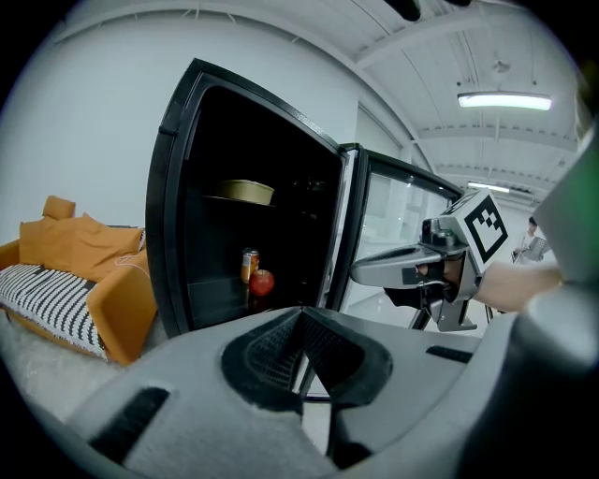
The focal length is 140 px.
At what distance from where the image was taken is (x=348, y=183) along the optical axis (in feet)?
1.079

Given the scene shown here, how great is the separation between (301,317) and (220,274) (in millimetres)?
455

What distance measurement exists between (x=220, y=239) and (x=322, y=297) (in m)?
0.367

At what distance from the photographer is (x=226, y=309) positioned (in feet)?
1.141

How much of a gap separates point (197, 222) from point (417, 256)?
1.663ft

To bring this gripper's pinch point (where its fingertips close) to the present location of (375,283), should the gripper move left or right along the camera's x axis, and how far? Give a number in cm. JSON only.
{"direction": "right", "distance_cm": 7.8}

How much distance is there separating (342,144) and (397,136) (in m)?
2.848

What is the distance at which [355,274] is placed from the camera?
0.514ft

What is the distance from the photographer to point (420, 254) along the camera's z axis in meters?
0.126

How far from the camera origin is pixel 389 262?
135 millimetres

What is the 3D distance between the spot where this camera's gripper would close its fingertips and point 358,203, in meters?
0.262

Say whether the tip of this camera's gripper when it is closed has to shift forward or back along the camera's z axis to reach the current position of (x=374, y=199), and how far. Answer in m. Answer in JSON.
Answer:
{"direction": "forward", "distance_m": 0.208}

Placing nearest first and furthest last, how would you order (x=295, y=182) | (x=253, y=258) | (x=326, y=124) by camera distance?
(x=295, y=182)
(x=253, y=258)
(x=326, y=124)

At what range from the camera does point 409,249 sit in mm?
161

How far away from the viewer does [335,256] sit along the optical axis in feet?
1.171

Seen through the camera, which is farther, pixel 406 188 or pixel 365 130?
pixel 365 130

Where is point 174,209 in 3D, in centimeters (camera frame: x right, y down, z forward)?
(-13.4, -3.2, 12.2)

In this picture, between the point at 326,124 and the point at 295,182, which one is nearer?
the point at 295,182

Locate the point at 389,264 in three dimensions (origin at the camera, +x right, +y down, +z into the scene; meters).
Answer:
(0.096, 0.028, 0.132)

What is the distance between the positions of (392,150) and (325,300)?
2.956 metres

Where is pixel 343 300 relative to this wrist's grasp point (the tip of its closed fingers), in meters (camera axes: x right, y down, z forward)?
(0.110, 0.112, 0.235)

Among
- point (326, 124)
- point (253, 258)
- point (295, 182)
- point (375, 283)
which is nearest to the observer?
point (375, 283)

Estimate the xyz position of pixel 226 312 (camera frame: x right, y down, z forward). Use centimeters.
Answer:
(-19.7, 20.5, 33.6)

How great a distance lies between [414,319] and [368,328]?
0.519 metres

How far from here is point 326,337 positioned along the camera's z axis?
0.232 feet

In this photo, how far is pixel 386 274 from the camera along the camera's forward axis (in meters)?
0.134
